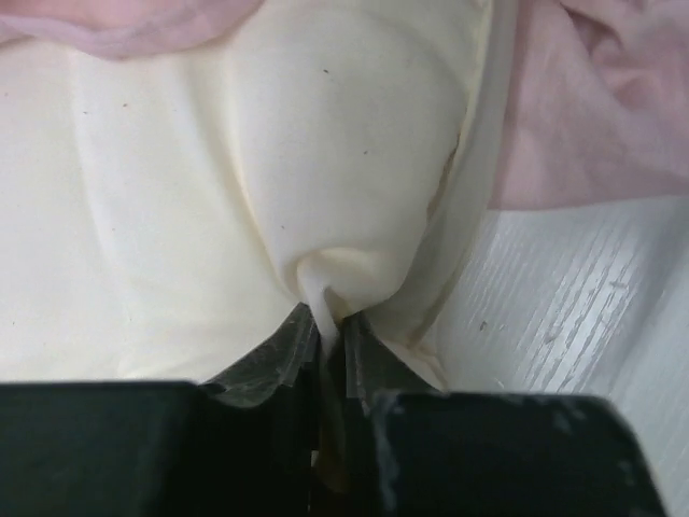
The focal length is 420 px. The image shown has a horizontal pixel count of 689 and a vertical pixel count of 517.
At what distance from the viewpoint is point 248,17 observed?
0.539ft

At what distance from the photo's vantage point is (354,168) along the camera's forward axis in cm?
14.5

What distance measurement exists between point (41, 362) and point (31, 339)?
0.012 meters

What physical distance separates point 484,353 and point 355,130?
114 mm

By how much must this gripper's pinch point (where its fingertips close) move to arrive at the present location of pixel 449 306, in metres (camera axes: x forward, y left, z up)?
(0.043, -0.050, -0.004)

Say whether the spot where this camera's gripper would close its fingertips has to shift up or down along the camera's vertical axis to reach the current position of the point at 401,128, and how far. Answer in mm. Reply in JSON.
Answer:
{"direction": "up", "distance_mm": 64}

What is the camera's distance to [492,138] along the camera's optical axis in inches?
6.51

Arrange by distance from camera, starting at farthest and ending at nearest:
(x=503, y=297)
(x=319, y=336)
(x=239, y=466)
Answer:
(x=503, y=297) → (x=319, y=336) → (x=239, y=466)

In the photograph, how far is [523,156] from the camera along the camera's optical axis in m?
0.169

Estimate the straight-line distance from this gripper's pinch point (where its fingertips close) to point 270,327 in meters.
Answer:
0.039

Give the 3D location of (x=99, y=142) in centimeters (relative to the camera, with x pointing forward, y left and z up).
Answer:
(18.5, 11.1, 5.3)

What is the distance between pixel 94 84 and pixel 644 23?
0.718 ft

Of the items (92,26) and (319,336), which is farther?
(92,26)

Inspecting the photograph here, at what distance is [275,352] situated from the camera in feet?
0.314

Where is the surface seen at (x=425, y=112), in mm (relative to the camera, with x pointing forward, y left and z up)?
(152, -28, 54)

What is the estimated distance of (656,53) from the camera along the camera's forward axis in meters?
0.148

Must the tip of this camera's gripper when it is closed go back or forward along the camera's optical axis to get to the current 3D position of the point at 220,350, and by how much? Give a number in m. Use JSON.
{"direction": "forward", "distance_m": 0.032}

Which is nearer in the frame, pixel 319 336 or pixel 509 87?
pixel 319 336

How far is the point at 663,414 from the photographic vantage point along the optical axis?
0.559 ft

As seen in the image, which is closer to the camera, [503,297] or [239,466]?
[239,466]

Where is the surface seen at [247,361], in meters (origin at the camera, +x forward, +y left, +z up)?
(0.091, 0.022, -0.021)

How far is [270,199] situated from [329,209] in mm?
25

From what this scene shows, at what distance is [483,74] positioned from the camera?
0.507 feet

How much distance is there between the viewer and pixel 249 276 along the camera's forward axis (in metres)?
0.174

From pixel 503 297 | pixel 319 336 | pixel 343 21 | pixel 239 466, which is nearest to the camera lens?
pixel 239 466

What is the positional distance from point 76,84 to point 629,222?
0.245 meters

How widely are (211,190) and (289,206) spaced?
43 millimetres
